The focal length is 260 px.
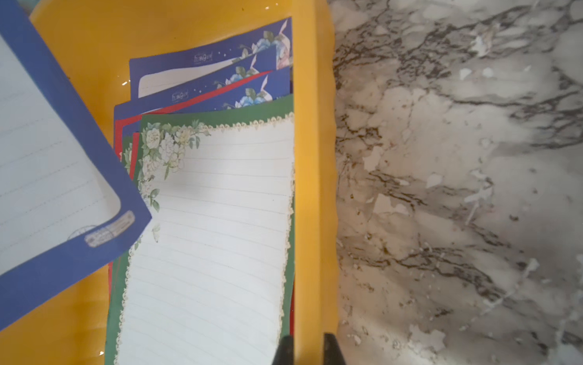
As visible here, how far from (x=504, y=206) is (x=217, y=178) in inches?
5.74

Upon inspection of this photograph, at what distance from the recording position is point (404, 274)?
0.124 m

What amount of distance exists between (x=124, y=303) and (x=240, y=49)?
17.9 centimetres

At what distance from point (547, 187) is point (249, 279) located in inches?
5.55

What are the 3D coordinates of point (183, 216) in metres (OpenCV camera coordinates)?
(-0.068, 0.021, 0.169)

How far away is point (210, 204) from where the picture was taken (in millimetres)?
162

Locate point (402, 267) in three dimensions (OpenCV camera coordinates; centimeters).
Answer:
(5.4, 3.9, 12.5)

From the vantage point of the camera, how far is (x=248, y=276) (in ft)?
0.477

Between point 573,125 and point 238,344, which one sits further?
point 238,344

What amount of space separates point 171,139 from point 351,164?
0.396ft

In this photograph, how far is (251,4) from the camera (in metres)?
0.171

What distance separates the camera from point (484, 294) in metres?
0.106

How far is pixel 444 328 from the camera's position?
0.112 metres

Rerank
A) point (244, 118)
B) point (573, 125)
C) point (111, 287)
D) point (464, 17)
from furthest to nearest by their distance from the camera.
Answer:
point (111, 287)
point (244, 118)
point (464, 17)
point (573, 125)

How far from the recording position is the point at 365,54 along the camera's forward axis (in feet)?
0.494

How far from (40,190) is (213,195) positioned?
0.246 feet

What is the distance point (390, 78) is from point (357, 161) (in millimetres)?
43

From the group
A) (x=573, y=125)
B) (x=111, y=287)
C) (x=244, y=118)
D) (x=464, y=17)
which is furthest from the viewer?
(x=111, y=287)

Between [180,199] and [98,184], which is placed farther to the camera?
[180,199]

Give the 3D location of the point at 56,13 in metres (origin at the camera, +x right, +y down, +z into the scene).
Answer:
(-0.152, -0.101, 0.184)

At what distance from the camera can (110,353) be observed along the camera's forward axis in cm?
18.5

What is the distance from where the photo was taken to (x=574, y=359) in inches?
3.51

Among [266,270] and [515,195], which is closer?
[515,195]
